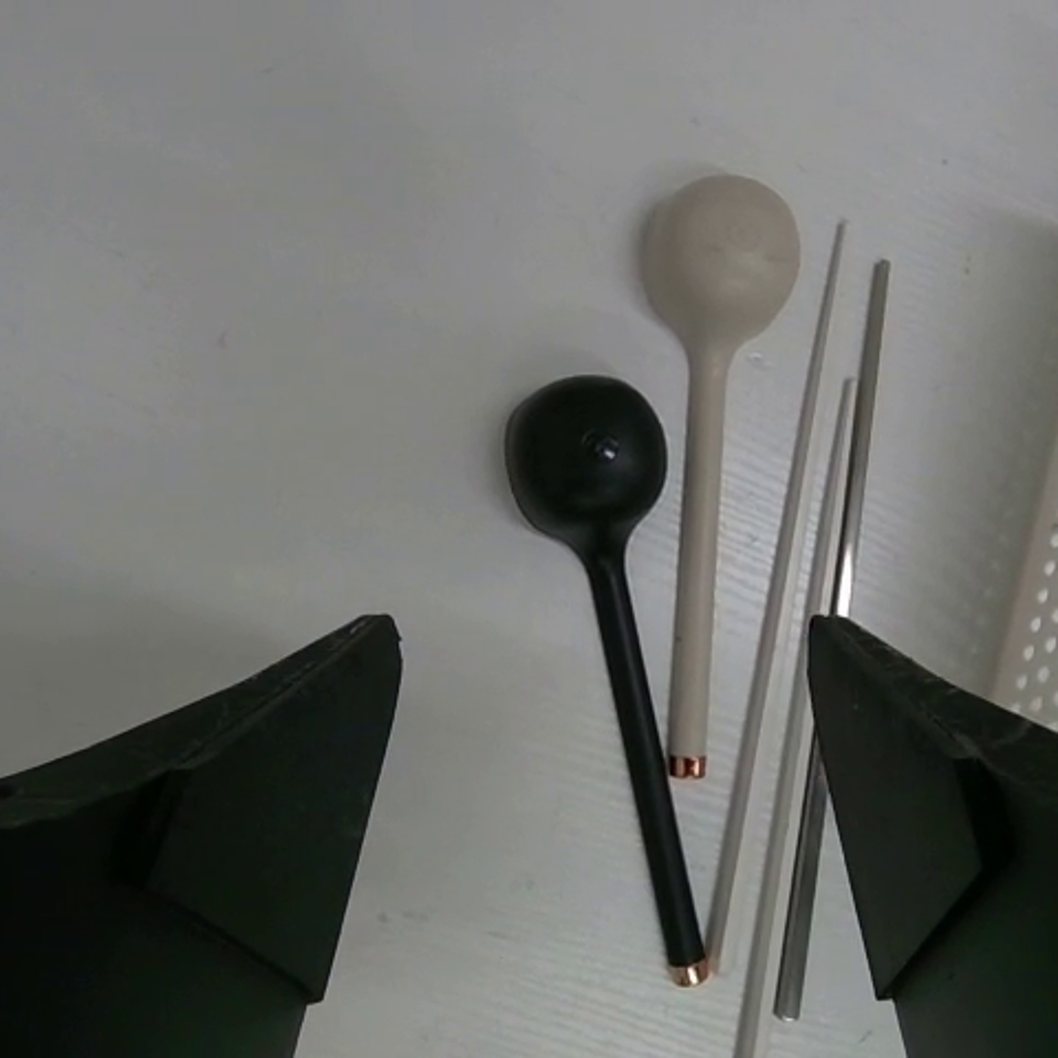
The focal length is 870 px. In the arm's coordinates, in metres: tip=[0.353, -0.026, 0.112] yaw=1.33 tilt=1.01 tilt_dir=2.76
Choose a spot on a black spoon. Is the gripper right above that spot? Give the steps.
Black spoon: at (587, 450)
Going straight down, the gripper lands at: (537, 636)
Error right in the image ~ 0.011 m
Error up in the image ~ 0.049 m
Image right, in the arm's axes = (cos(yaw), sin(yaw)) = (cos(1.33), sin(1.33)) = (0.238, 0.971)
Image up, in the arm's axes = (-sin(yaw), cos(yaw)) = (-0.971, 0.238)
Move = error right * image right + error up * image up = 0.011 * (0.238, 0.971) + 0.049 * (-0.971, 0.238) = (-0.045, 0.022) m
New position = tip + move = (0.353, -0.026) + (-0.045, 0.022) = (0.308, -0.004) m
Distance to move = sqrt((-0.045)**2 + 0.022**2) = 0.050 m
Lined up (within 0.02 m)? 0.050 >= 0.02, so no
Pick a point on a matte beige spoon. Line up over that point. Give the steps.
Matte beige spoon: at (724, 241)
Going straight down, the gripper lands at: (537, 636)
Error right in the image ~ 0.049 m
Error up in the image ~ 0.110 m
Image right, in the arm's axes = (cos(yaw), sin(yaw)) = (cos(1.33), sin(1.33)) = (0.238, 0.971)
Image up, in the arm's axes = (-sin(yaw), cos(yaw)) = (-0.971, 0.238)
Move = error right * image right + error up * image up = 0.049 * (0.238, 0.971) + 0.110 * (-0.971, 0.238) = (-0.095, 0.074) m
New position = tip + move = (0.353, -0.026) + (-0.095, 0.074) = (0.258, 0.048) m
Distance to move = sqrt((-0.095)**2 + 0.074**2) = 0.120 m
Lined up before the move (within 0.02 m)? 0.120 >= 0.02, so no
